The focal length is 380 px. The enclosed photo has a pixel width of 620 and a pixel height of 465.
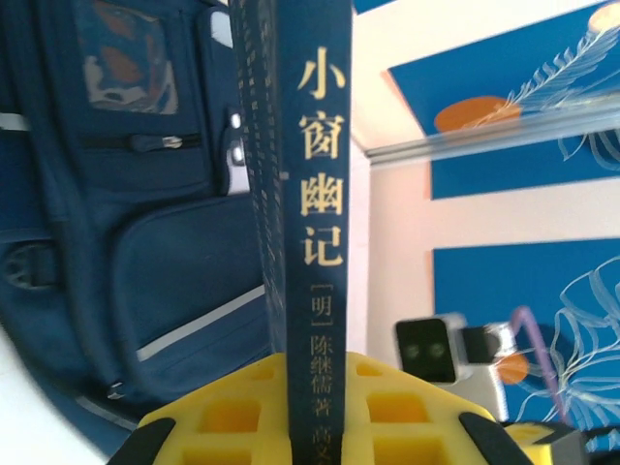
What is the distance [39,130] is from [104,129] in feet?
0.132

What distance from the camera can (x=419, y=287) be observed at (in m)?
0.804

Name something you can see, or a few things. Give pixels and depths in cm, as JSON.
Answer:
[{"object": "dark blue book", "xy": [314, 194], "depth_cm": 5.1}]

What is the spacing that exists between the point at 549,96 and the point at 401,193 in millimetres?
339

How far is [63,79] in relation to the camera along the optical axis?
0.836 feet

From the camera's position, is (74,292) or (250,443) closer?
(250,443)

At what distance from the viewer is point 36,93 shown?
0.243 meters

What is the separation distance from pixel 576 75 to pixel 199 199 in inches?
26.27

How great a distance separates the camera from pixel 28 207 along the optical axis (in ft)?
0.801

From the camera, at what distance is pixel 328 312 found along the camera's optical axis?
5.5cm

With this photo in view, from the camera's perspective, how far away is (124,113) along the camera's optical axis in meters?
0.286

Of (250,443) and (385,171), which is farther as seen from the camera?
(385,171)

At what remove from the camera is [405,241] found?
847mm

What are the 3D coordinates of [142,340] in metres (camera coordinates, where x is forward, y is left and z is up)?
(0.284, 0.126, -0.083)

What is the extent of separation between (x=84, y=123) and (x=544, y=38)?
0.629 metres

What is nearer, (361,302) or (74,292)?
(74,292)

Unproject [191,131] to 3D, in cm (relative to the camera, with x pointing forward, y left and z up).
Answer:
(33.9, 10.7, 8.8)

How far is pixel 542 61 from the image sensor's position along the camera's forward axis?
61.0 cm
